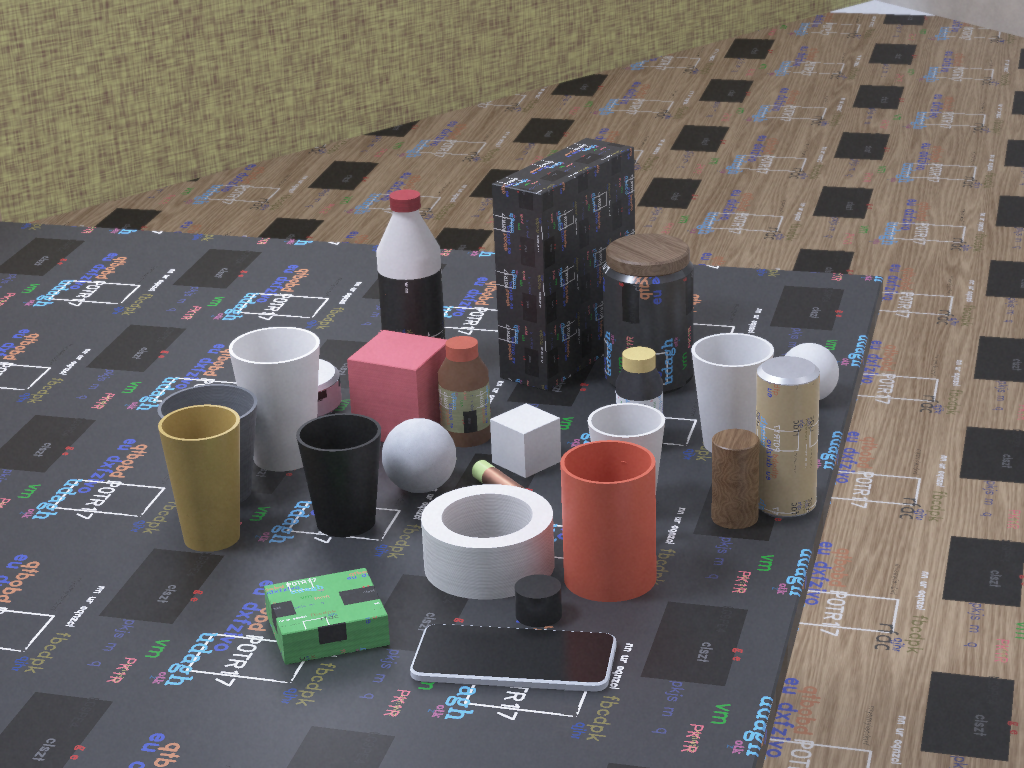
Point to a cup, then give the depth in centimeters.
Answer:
(728, 381), 185.4 centimeters

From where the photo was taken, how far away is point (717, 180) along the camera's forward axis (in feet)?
15.936

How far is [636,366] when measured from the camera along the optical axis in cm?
187.6

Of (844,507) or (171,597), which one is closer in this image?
(171,597)

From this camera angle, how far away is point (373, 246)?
241.1 centimetres

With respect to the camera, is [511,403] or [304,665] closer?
[304,665]

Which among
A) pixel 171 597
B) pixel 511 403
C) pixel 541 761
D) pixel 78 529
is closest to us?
pixel 541 761

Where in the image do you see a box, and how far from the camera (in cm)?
(396, 379), 191.2 cm

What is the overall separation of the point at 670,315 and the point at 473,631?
18.80 inches

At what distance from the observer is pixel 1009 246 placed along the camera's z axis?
4.414 meters

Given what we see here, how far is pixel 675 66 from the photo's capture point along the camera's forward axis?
18.727 ft

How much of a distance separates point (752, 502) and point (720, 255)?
269.9 cm

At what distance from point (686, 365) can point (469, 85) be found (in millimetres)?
3502

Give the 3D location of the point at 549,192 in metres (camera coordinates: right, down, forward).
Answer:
(0.036, -0.182, 1.960)

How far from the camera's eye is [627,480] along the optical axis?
1631mm

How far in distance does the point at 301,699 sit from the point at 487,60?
13.199 ft

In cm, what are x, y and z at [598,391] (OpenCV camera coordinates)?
(8.5, 0.7, 203.2)

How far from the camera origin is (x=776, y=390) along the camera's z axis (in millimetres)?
1734

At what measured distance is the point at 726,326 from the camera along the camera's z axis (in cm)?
216.4
